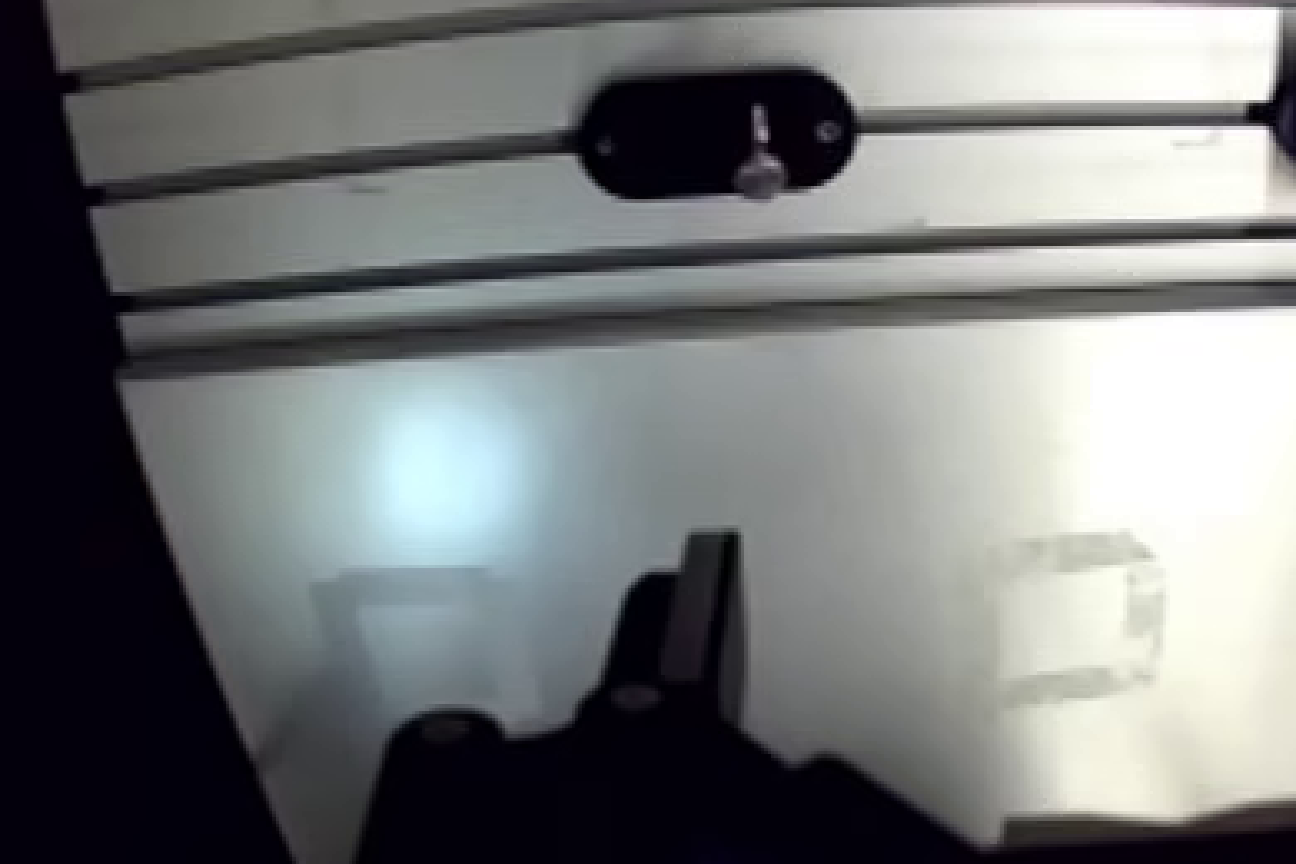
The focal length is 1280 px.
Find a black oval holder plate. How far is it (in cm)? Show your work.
Location: (662, 134)
Endpoints: (575, 143), (854, 126)
Span in pixels = √((854 - 575)² + (143 - 126)²) = 280 px
True span ≈ 10.4 cm
Distance = focal length · true span / span in pixels = 1280 · 10.4 / 280 = 47.5 cm
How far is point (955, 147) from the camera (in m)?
0.48
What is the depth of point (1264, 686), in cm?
61.1
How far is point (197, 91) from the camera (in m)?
0.45
